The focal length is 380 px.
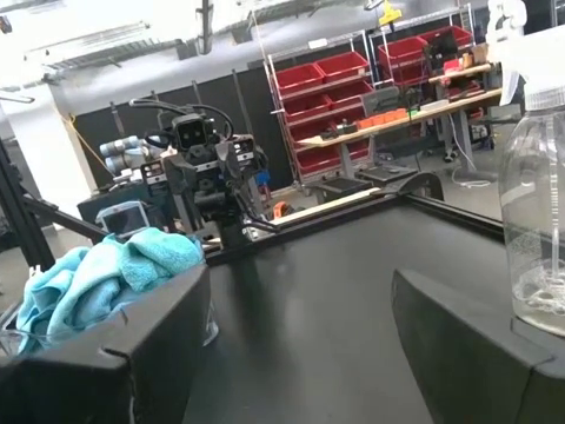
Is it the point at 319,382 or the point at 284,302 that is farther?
the point at 284,302

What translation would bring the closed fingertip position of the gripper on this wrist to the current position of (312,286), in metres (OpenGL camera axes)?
(0.038, -0.092, -0.457)

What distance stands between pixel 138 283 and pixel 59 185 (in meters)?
5.125

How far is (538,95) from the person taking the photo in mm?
300

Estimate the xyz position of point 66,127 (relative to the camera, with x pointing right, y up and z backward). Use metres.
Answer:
(-2.743, 1.068, -4.710)

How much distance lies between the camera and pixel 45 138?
4.672 metres

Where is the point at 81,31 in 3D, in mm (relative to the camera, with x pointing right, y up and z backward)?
(-2373, 2136, -4388)

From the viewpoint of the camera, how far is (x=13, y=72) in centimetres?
445.4

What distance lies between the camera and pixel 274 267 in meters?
0.676

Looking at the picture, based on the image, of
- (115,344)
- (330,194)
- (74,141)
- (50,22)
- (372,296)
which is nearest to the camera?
(115,344)

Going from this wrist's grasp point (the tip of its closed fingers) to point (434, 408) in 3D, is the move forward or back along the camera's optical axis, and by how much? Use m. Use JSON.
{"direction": "back", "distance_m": 0.024}

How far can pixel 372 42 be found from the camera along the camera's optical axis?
5.020 m

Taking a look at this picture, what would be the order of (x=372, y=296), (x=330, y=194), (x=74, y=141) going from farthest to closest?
(x=74, y=141)
(x=330, y=194)
(x=372, y=296)

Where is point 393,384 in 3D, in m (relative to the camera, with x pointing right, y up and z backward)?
(0.098, -0.153, -0.339)

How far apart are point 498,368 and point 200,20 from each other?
5333 millimetres

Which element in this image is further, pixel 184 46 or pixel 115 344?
pixel 184 46

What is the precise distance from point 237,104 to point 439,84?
2368mm

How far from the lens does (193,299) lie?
86 millimetres

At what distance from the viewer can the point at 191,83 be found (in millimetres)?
4890

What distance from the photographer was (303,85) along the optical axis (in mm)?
4728

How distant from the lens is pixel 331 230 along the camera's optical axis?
789 millimetres

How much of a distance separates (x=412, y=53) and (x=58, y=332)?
548.7 cm

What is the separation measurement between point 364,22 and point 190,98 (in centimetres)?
249.3

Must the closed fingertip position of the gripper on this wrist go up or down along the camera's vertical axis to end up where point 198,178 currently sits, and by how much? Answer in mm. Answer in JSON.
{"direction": "up", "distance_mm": 73}

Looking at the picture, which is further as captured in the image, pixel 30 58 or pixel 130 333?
pixel 30 58

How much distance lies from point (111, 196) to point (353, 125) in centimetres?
204.5

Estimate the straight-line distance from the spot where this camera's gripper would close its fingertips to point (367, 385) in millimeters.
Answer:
284
